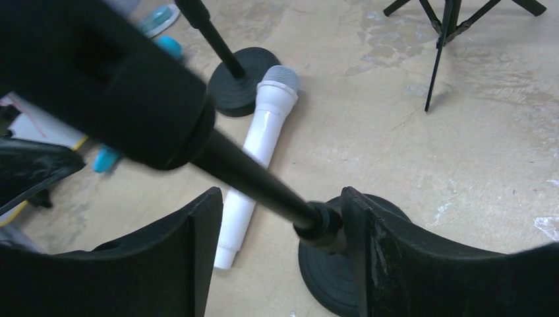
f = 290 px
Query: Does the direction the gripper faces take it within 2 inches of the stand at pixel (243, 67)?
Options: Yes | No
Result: No
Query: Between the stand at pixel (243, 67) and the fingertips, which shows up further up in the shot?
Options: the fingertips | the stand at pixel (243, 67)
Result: the stand at pixel (243, 67)
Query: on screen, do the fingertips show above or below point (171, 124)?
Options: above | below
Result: below
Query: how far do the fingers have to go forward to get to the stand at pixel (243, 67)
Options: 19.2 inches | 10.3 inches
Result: 10.3 inches
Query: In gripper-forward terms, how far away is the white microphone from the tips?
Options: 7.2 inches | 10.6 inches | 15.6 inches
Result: 7.2 inches
